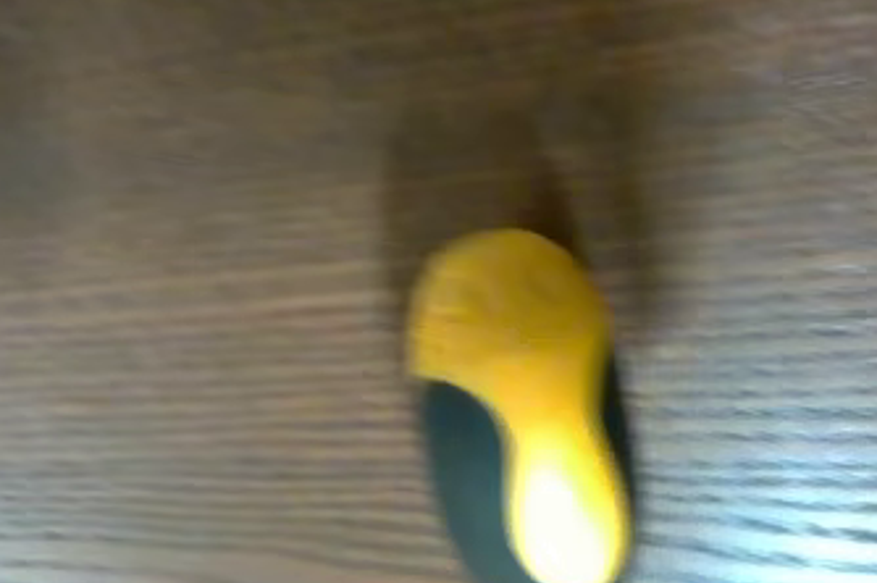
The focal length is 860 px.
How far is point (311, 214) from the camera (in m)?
0.13
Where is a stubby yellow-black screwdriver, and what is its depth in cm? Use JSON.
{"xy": [508, 347], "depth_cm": 10.6}
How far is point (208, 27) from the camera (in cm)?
12.6
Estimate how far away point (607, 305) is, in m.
0.13
